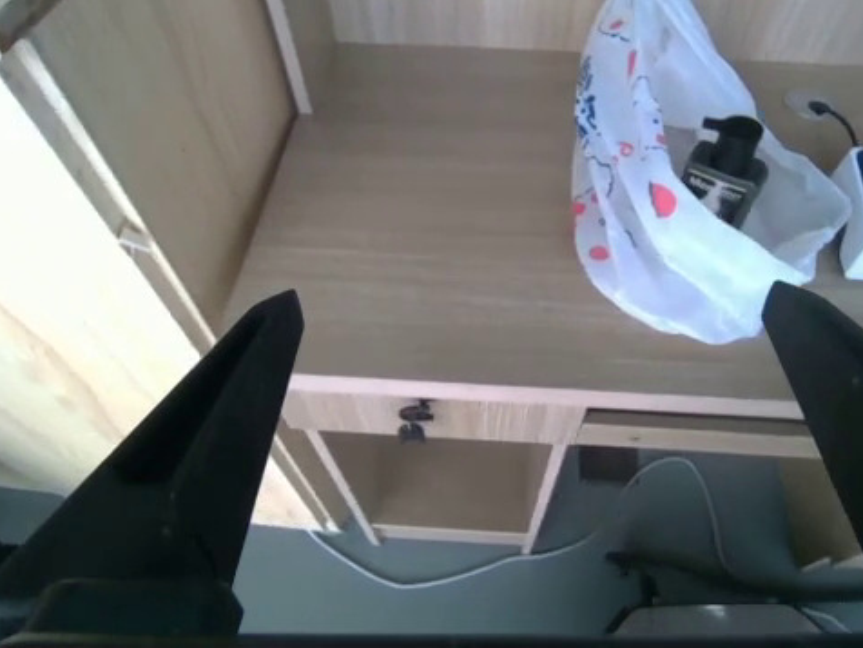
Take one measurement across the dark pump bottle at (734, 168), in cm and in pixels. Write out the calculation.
True size ≈ 6.0 cm
Endpoints: (691, 150), (764, 181)
Size in the image = sqrt((764 - 691)^2 + (181 - 150)^2) = 79 px
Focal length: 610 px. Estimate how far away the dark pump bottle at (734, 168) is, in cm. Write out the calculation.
Depth = focal length * true size / size in the image = 610 * 6.0 / 79 = 46.3 cm
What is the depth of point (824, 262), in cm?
53.5
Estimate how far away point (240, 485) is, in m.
0.101
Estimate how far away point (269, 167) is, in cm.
59.7
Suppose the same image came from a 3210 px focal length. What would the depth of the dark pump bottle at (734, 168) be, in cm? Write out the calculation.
Depth = focal length * true size / size in the image = 3210 * 6.0 / 79 = 243.8 cm
